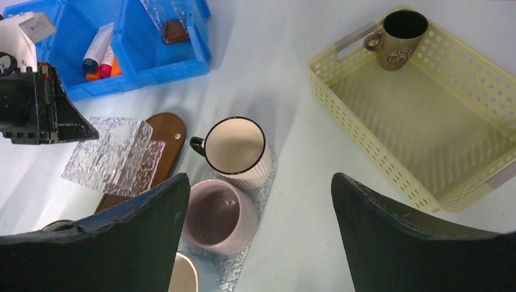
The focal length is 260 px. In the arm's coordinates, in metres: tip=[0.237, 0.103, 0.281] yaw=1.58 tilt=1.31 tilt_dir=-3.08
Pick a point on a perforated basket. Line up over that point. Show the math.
Perforated basket: at (377, 146)
Spot straight below the gripper: (297, 231)
Gap right in the picture ~ 0.121 m
Gap up in the picture ~ 0.102 m
Picture right, in the arm's axes = (cos(yaw), sin(yaw)) = (cos(1.58), sin(1.58)) = (-0.009, 1.000)
Picture up, in the arm's axes = (-sin(yaw), cos(yaw)) = (-1.000, -0.009)
Move = gap right * picture right + gap up * picture up = 0.121 * (-0.009, 1.000) + 0.102 * (-1.000, -0.009) = (-0.103, 0.120) m
Goal = tip + move = (0.237, 0.103) + (-0.103, 0.120) = (0.134, 0.223) m
Length of the move = sqrt((-0.103)**2 + 0.120**2) = 0.158 m
Lined up to begin with (within 0.02 m)? 0.158 >= 0.02, so no
